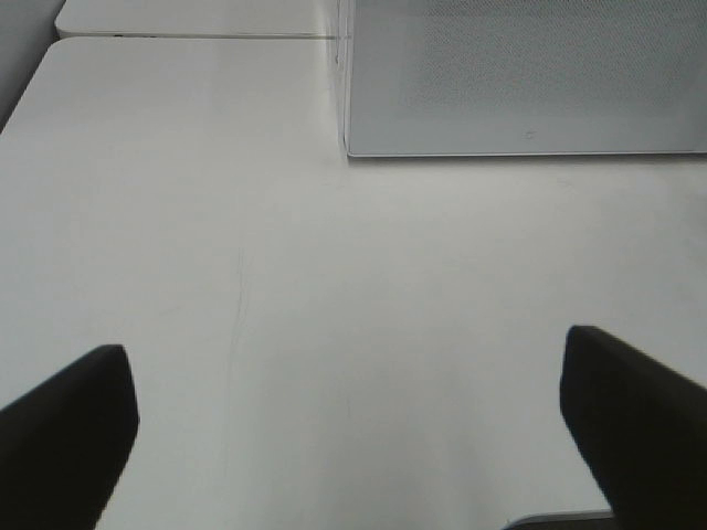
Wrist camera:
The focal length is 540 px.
[request] hmm, the microwave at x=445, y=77... left of my hand or right?
[reply] Right
[request] Does the TCP fall short of the microwave after 100cm along its heading? Yes or no?
[reply] No
